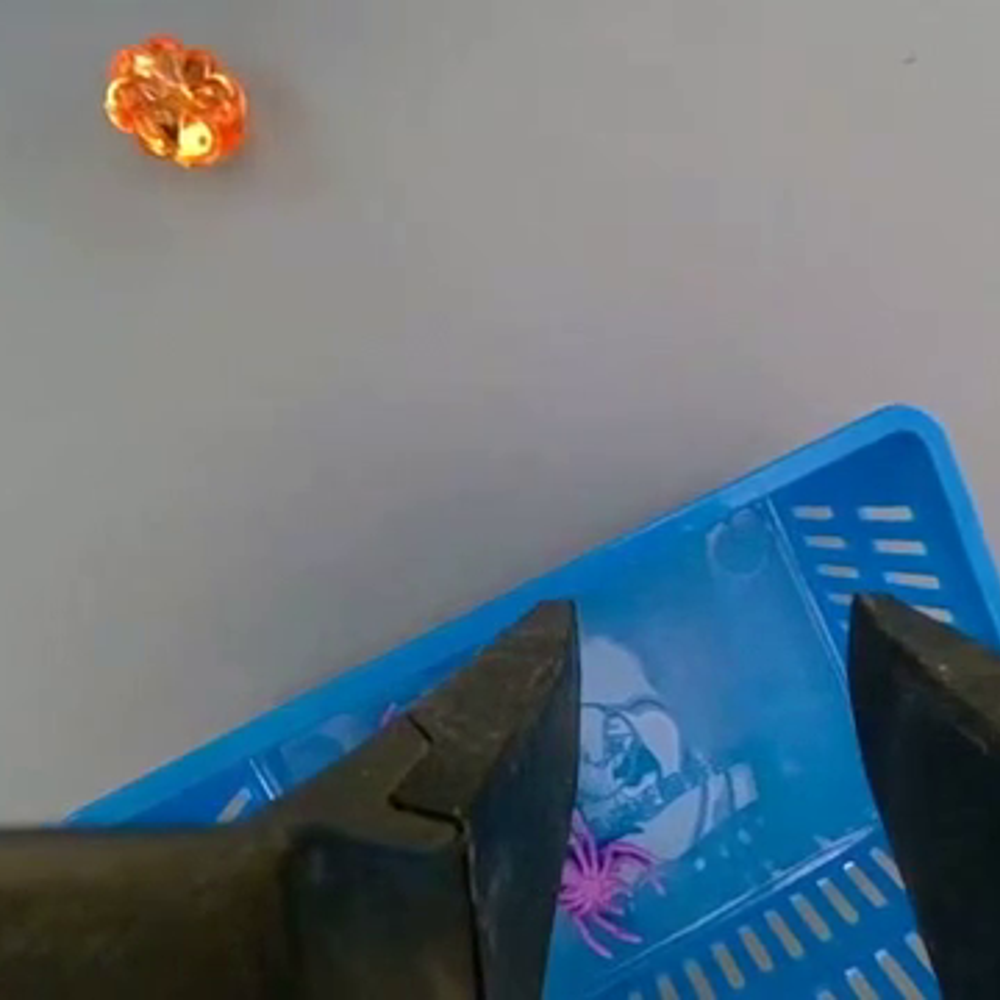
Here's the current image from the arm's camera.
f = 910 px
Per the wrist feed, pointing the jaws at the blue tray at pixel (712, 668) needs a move down.
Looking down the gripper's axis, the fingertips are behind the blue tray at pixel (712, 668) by 8.0cm.
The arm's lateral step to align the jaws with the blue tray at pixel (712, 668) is 1.0cm to the right.
